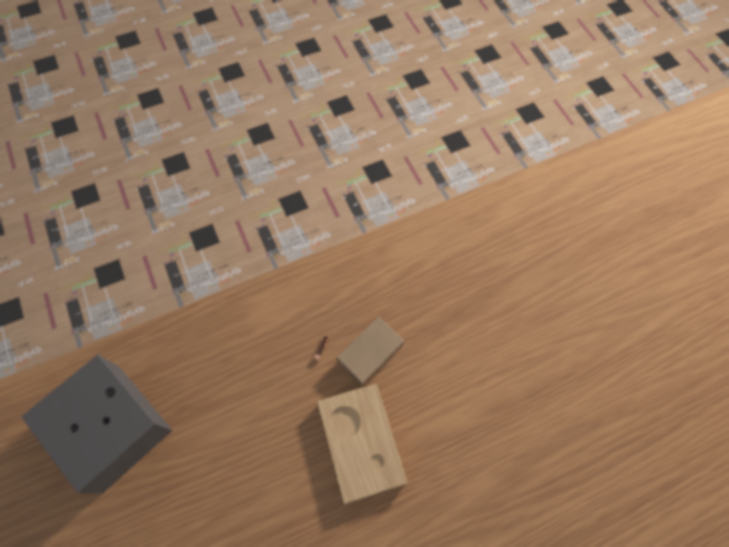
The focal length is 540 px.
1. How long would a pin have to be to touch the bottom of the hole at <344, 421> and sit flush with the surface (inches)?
0.2 inches
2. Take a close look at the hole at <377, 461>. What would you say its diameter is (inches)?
0.5 inches
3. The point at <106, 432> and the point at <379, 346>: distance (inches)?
10.2 inches
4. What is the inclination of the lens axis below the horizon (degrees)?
67°
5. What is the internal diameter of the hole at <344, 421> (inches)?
1.2 inches
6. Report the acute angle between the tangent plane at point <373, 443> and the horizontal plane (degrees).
0°
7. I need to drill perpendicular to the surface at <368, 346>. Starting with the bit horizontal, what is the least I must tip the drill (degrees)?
90°
